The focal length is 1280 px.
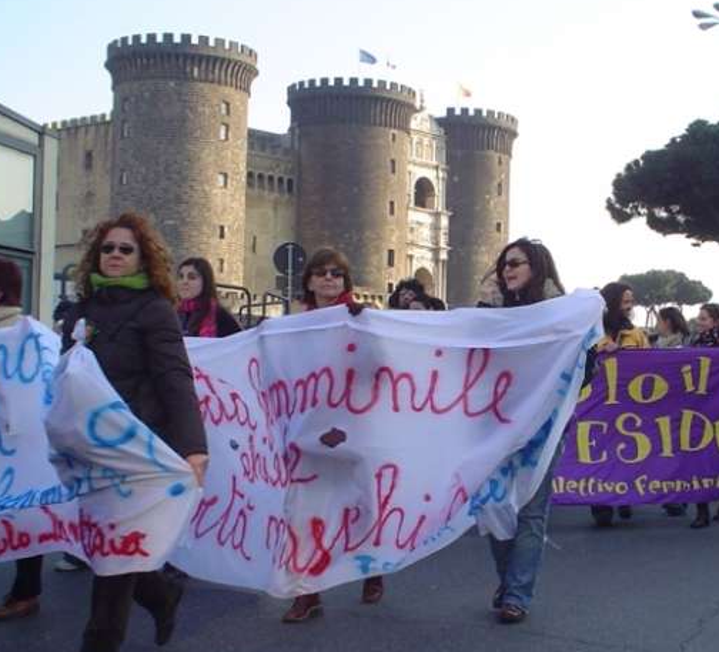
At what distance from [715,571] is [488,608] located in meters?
1.14

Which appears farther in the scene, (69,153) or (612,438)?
(69,153)

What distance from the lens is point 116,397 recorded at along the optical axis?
4.15 metres

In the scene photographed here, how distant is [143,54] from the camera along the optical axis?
2325 inches

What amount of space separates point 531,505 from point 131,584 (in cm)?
171

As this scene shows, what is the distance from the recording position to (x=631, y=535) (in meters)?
7.18

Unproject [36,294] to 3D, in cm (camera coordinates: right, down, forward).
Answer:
(-316, -31, 1253)

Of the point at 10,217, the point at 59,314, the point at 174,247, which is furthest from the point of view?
the point at 174,247

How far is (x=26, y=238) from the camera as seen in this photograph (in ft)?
40.7

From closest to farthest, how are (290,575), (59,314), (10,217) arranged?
(290,575) → (59,314) → (10,217)

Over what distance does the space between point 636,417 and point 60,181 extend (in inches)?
2386

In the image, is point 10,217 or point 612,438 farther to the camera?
point 10,217

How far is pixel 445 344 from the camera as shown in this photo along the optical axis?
5.38 m

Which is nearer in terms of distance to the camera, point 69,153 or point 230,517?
point 230,517

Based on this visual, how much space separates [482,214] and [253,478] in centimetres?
7158

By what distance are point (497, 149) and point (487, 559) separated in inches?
2822

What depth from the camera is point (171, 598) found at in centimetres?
450

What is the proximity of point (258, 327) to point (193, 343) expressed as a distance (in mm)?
436

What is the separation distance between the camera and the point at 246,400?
5750 millimetres

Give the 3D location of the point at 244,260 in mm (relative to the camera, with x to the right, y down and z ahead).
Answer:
(-5754, -3288, 64076)

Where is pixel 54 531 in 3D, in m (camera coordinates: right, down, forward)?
(-1.22, 0.82, 5.11)

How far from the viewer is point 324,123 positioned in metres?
66.8

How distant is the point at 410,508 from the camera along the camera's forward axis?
5053 millimetres
